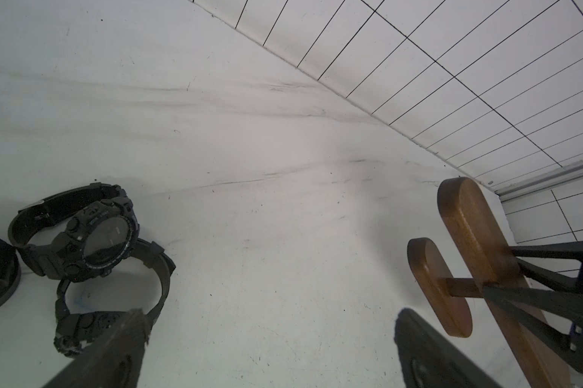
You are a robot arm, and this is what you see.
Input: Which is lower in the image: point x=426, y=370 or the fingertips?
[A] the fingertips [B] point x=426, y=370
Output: [B]
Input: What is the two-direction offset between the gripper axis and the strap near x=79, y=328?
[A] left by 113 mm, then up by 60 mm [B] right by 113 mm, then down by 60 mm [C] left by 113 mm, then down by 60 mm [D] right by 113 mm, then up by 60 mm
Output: [C]
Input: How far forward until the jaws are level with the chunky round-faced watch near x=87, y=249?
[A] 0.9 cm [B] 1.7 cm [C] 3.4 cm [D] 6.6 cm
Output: [D]
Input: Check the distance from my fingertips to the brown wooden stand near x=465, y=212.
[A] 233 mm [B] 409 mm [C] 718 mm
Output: [A]
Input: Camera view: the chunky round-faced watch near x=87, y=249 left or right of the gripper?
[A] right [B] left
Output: [B]
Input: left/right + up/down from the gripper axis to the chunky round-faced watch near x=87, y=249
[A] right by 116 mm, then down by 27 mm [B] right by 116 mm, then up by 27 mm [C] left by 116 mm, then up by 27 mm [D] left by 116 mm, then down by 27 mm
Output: [D]
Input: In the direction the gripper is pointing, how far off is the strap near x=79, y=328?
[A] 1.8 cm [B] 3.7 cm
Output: [B]
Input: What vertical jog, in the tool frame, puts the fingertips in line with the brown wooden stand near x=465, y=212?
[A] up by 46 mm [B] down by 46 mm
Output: [B]
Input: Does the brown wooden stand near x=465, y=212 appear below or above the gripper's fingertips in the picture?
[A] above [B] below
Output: [A]
